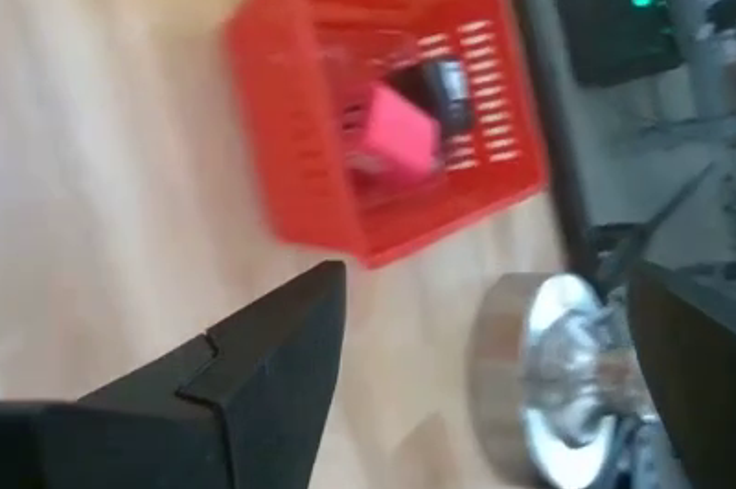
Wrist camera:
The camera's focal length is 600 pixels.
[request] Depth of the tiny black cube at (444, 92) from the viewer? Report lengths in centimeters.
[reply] The camera is 29.3 cm from the tiny black cube at (444, 92).
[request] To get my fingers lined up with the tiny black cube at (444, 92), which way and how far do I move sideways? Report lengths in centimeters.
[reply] From here, 0.6 cm to the left.
